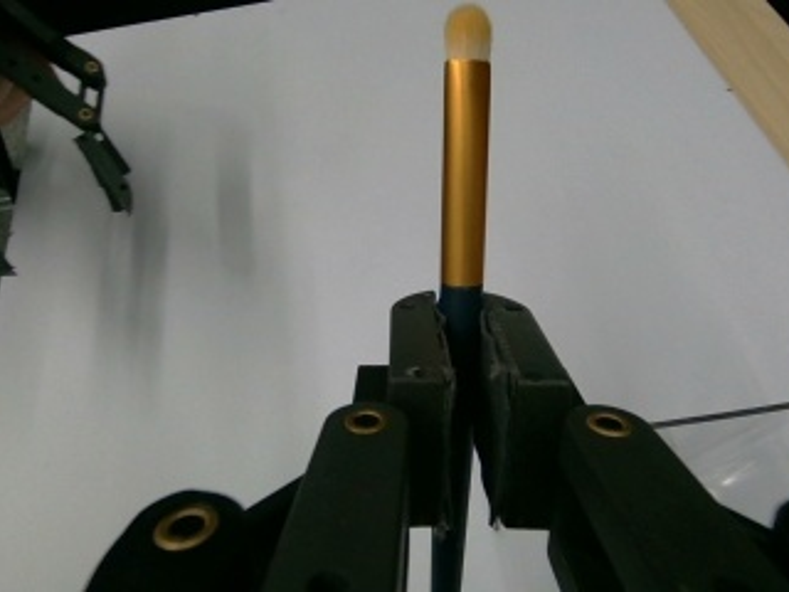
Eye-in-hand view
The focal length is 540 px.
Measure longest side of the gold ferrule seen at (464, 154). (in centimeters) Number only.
3.7
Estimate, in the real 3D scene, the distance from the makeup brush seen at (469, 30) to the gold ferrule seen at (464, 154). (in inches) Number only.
0.8
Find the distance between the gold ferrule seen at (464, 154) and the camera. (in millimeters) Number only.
89
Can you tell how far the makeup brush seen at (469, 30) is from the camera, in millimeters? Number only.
86
